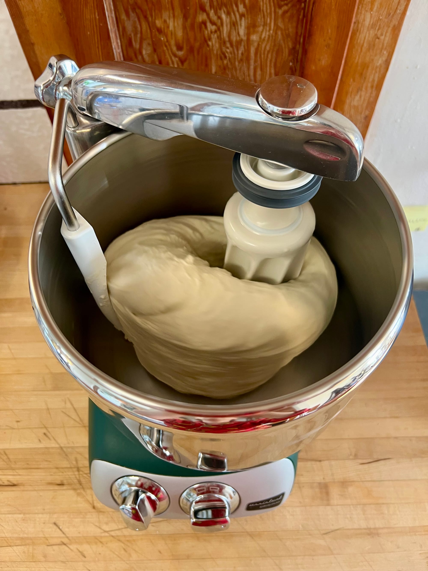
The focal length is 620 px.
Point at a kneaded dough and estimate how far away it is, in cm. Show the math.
Position in the image: (211, 306)
Opposite edges: (107, 277), (316, 337)
Span in pixels = sqrt((316 - 107)**2 + (337 - 277)**2) = 217 px
Real span ~ 16.6 cm
Distance from the camera = focal length * real span / span in pixels = 620 * 16.6 / 217 = 47.4 cm
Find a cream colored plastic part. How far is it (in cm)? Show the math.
Position in the image: (268, 227)
Opposite edges: (263, 280), (273, 163)
Span in pixels = sqrt((273 - 263)**2 + (280 - 163)**2) = 117 px
Real span ~ 8.7 cm
Distance from the camera = focal length * real span / span in pixels = 620 * 8.7 / 117 = 46.1 cm
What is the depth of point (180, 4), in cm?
50.7
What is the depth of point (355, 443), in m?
0.579
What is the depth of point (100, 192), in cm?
49.7
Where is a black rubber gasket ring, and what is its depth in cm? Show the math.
Position in the image: (270, 193)
Opposite edges: (233, 181), (314, 196)
Span in pixels = sqrt((314 - 233)**2 + (196 - 181)**2) = 82 px
Real span ~ 5.6 cm
Distance from the camera = focal length * real span / span in pixels = 620 * 5.6 / 82 = 42.3 cm
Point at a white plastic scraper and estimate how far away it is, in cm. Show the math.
Position in the image: (91, 264)
Opposite edges: (73, 208), (117, 328)
Span in pixels = sqrt((117 - 73)**2 + (328 - 208)**2) = 128 px
Real span ~ 9.0 cm
Distance from the camera = focal length * real span / span in pixels = 620 * 9.0 / 128 = 43.6 cm
